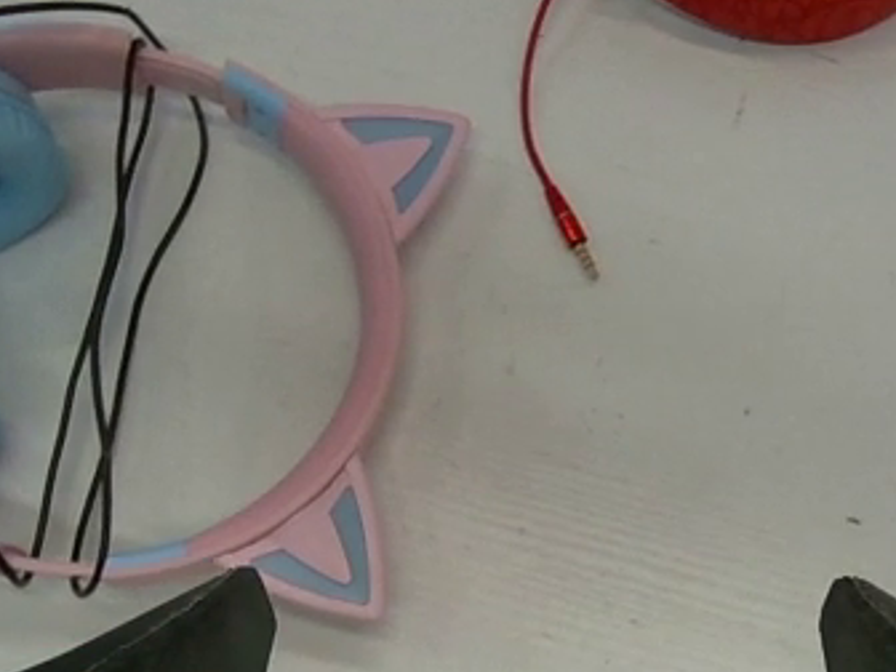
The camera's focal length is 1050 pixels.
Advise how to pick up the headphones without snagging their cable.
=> Grip the bare headband between the ears
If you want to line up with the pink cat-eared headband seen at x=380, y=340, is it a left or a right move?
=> Left.
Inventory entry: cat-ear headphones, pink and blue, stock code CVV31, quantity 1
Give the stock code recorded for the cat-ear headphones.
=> CVV31
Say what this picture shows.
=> Pink and blue cat-ear headphones with a black cable lie on a pale surface near a red audio cable and part of a red object.
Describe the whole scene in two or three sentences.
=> A pair of pink headphones with blue-trimmed cat ears lies on the left of a whitish surface, with a thin black cable looped across the band. A red cable ending in a metal audio plug hangs down from the top, near the edge of a red object at the upper right. Two dark gripper fingers show at the bottom corners.
